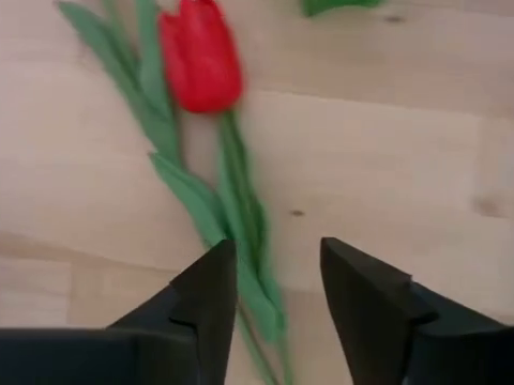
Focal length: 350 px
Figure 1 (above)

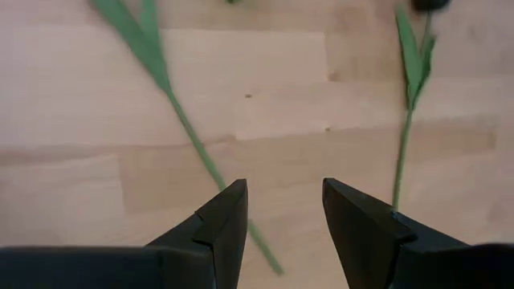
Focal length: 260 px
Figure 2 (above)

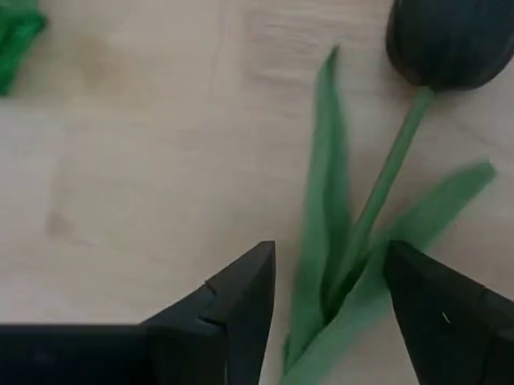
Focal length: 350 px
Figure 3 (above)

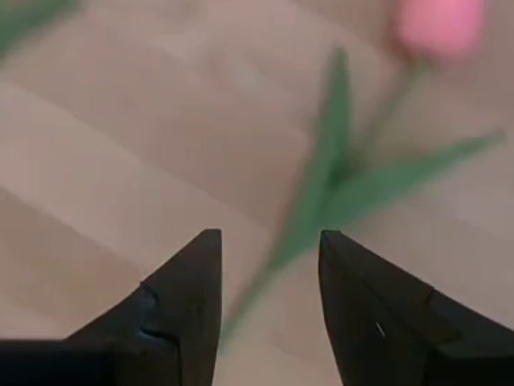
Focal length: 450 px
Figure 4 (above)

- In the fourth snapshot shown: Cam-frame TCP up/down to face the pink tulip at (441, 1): Up.
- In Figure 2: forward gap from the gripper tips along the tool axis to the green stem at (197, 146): 10 centimetres.
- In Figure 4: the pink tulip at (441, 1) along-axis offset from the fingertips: 8 centimetres.
